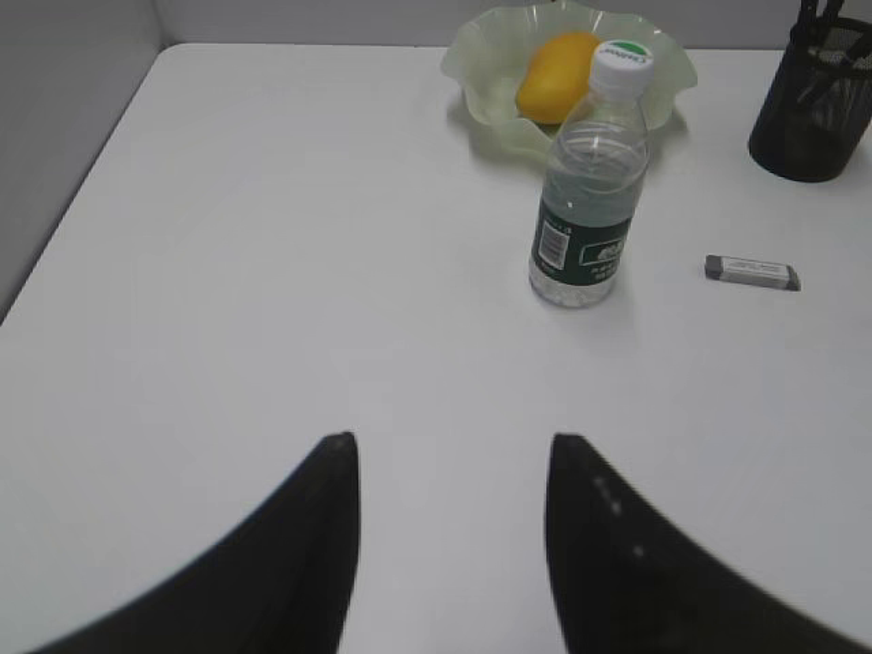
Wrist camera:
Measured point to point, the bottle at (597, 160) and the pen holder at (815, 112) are 24 cm apart.
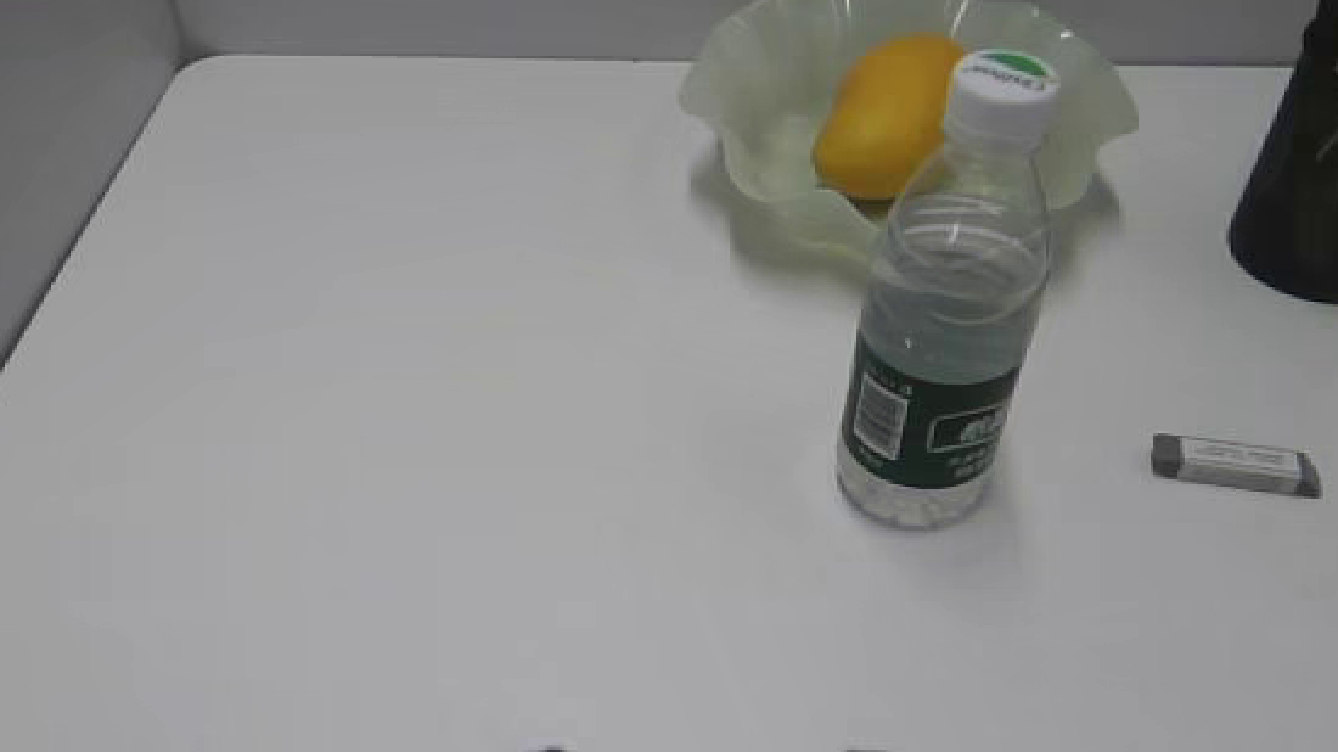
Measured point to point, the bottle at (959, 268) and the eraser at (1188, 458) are 15 cm apart.
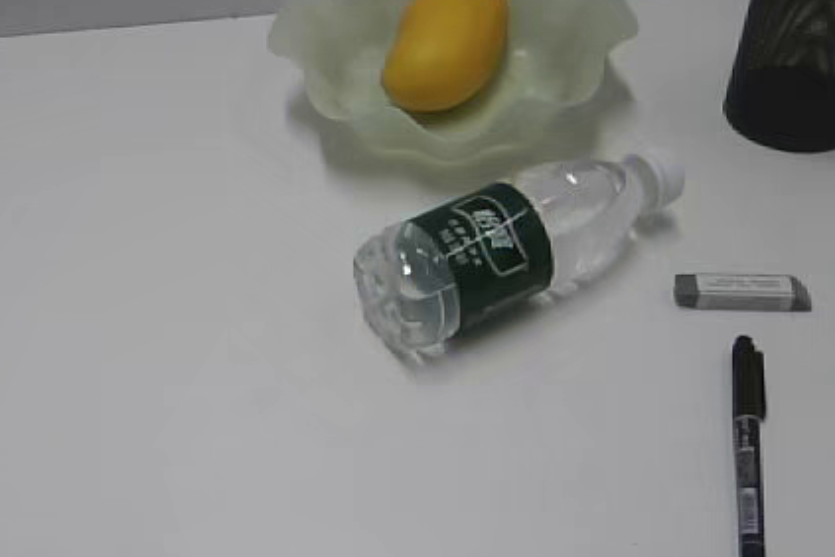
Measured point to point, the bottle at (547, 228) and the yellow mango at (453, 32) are 18 cm apart.
